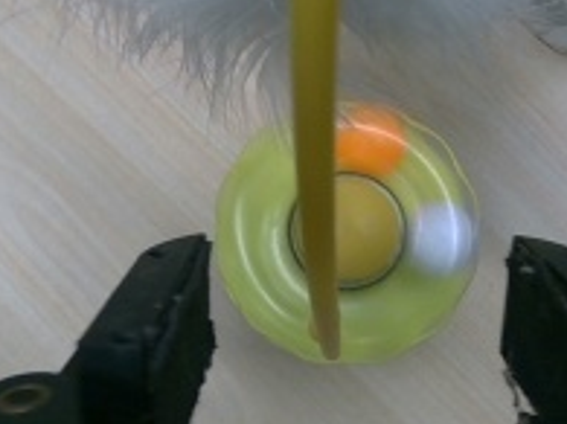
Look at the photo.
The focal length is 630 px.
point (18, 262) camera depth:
25.3 centimetres
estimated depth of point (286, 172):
19.3 centimetres
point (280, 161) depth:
19.3 centimetres
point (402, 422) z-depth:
24.6 centimetres
